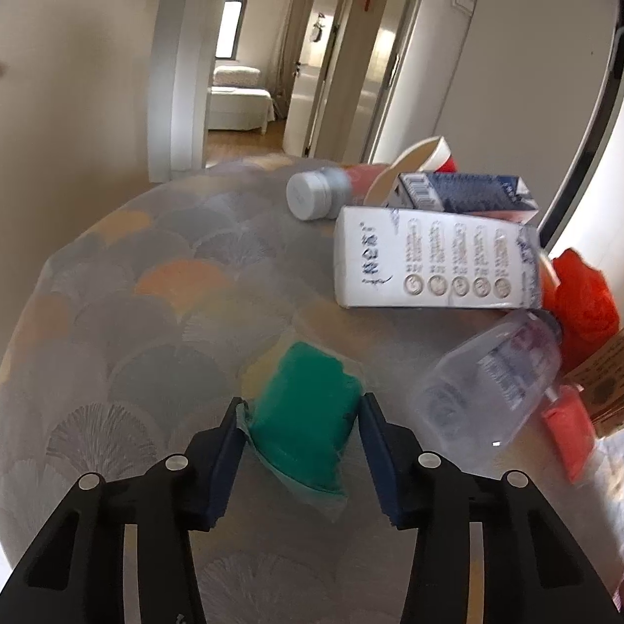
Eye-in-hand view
Input: A vertical partition drawn in the image halfway between the paper cup @ <419, 158> and the grey-capped bottle @ <319, 194> splits the picture in two. Which part holds the grey-capped bottle @ <319, 194>: left or right?
Output: left
Input: Would the green cup @ <305, 416> need a longer hook than the paper cup @ <419, 158> to pull it in to the camera?
Output: no
Input: Seen from in front of a backlit sign showing this photo, does the grey-capped bottle @ <319, 194> appear to the left or right of the paper cup @ <419, 158>?
Output: left
Input: Suppose a toy car drives from the dark blue carton @ <463, 191> straight to the photo's right side. Does it have to cross the middle of the photo?
Output: no
Input: Suppose the green cup @ <305, 416> and the grey-capped bottle @ <319, 194> were shifted, keeping their distances from the camera, so it looked straight through both. Which would be in front, the grey-capped bottle @ <319, 194> or the green cup @ <305, 416>?
Output: the green cup
